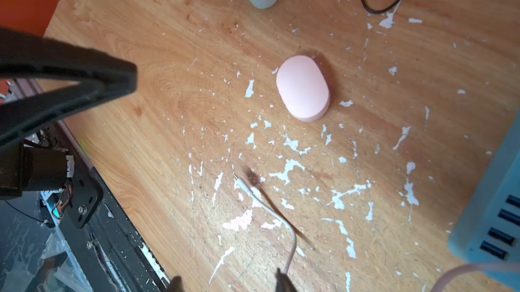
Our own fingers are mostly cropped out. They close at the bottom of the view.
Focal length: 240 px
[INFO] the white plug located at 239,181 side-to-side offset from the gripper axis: right by 0.8 cm
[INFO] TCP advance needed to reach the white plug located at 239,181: 16.7 cm
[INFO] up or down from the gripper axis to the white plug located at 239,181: down
